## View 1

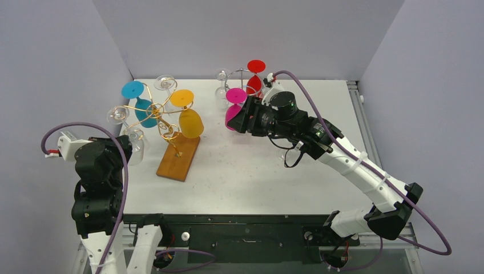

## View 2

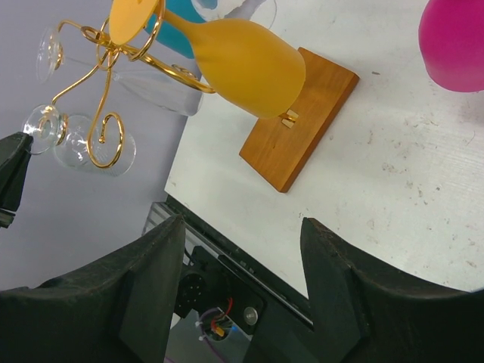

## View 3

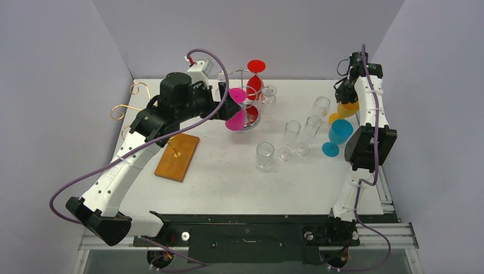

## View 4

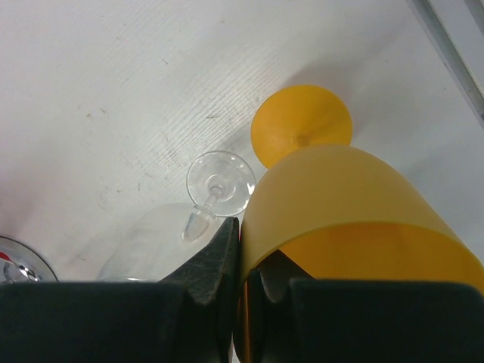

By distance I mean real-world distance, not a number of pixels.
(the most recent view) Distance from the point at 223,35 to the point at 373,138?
155 mm
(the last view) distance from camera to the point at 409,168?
288 mm
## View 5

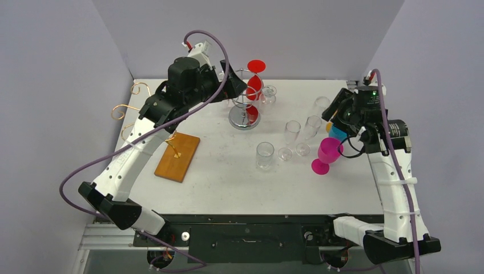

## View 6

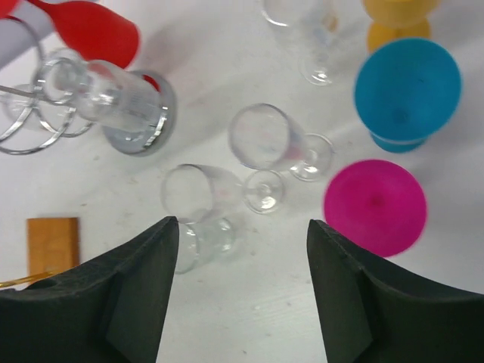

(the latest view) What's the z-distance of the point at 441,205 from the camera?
396 mm
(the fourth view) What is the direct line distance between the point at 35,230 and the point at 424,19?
441 mm
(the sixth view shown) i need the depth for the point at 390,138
270 mm
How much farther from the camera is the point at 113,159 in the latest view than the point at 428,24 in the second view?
337 mm
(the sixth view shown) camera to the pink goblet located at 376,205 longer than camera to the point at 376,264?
yes
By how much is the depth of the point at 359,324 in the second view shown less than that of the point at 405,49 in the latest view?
198 mm
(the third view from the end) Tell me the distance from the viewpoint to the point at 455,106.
263 mm
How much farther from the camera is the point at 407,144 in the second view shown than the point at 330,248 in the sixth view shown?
320 mm
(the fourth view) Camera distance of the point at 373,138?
283 mm
